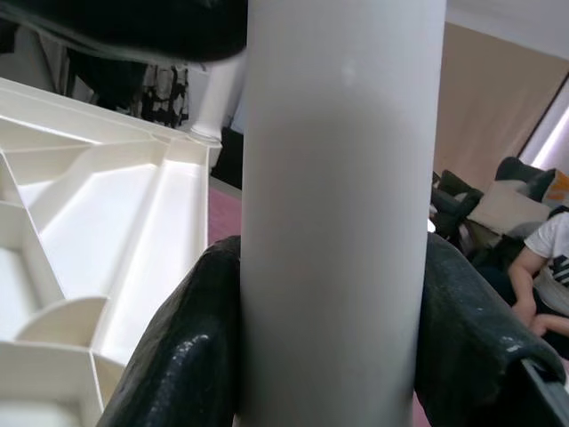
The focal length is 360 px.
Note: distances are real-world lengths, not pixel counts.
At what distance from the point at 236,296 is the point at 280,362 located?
0.045 feet

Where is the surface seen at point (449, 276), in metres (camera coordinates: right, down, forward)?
(0.030, 0.012, 0.065)

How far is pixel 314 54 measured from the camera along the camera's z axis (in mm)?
56

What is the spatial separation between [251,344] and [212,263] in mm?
17

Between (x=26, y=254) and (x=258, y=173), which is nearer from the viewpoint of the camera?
(x=258, y=173)

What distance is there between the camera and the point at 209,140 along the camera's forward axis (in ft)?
1.858

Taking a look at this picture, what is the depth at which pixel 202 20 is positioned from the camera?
0.078 m

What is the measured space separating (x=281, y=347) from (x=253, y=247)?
1.8cm

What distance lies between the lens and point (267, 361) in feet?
0.206

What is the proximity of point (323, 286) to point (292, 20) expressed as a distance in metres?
0.044

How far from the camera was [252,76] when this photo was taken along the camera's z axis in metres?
0.064

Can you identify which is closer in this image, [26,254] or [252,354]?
[252,354]

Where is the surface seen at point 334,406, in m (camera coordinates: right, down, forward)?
(0.008, 0.034, 0.061)

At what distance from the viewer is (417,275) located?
0.208ft

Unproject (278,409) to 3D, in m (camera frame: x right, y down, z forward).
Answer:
(-0.001, 0.037, 0.066)

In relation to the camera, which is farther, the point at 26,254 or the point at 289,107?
the point at 26,254

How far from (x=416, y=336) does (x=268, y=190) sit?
0.038 m

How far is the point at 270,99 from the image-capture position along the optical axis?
2.37 inches

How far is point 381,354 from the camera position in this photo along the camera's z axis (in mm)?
60

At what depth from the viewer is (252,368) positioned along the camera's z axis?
0.065m
